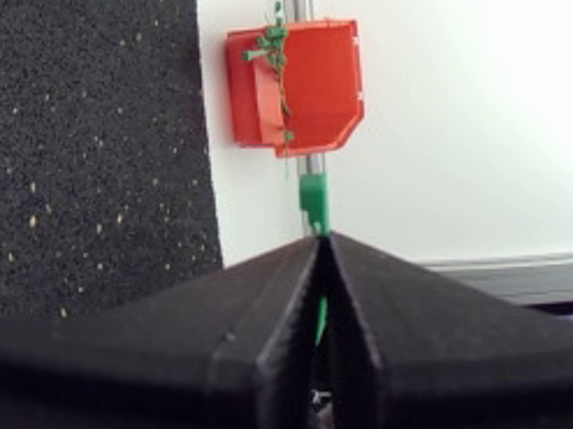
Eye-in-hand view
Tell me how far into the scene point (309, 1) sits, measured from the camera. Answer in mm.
811 millimetres
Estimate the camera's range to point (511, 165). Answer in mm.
818 millimetres
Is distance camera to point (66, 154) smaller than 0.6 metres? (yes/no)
yes
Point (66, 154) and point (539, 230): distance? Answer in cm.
78.2 centimetres
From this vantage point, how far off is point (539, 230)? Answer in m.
0.839 metres
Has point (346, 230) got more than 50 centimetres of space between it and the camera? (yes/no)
yes
